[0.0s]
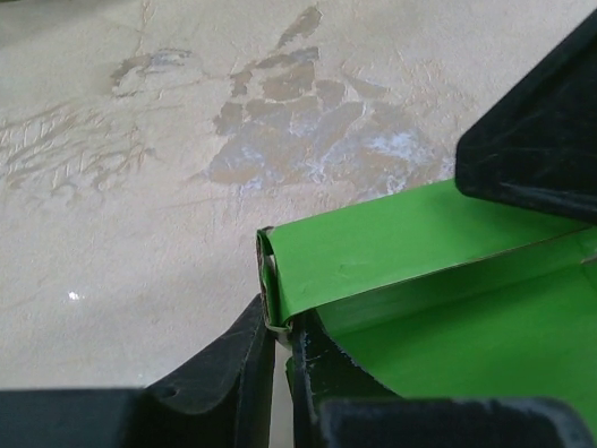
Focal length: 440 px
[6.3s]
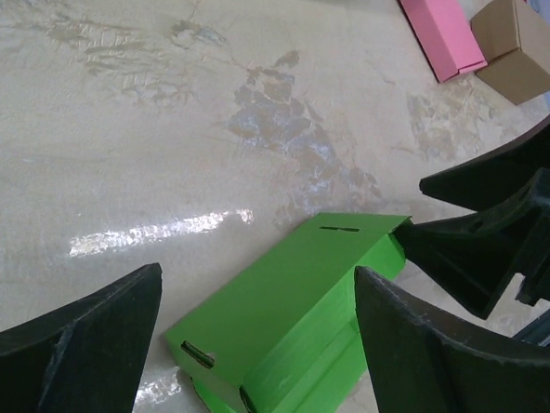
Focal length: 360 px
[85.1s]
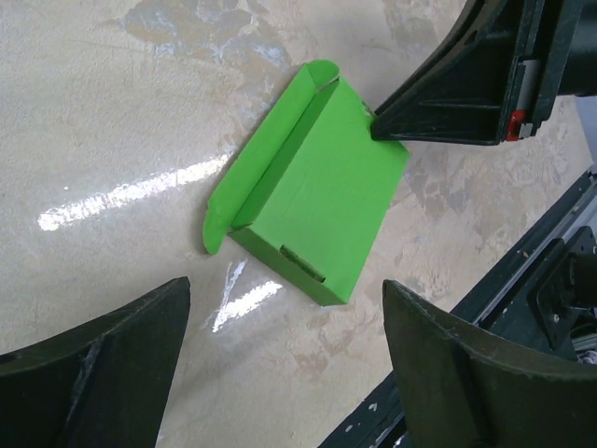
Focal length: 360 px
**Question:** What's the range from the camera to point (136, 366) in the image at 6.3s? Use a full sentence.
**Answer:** The depth at point (136, 366) in the image at 6.3s is 11.8 cm.

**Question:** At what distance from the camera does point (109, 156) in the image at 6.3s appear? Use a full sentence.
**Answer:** Along the camera's viewing axis, point (109, 156) in the image at 6.3s is 23.0 cm out.

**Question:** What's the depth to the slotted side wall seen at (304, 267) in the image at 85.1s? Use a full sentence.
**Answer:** Relative to the camera, the slotted side wall seen at (304, 267) in the image at 85.1s sits at a depth of 20.5 cm.

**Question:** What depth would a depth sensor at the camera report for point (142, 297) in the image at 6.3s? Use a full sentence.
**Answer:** Point (142, 297) in the image at 6.3s sits 12.5 cm from the camera.

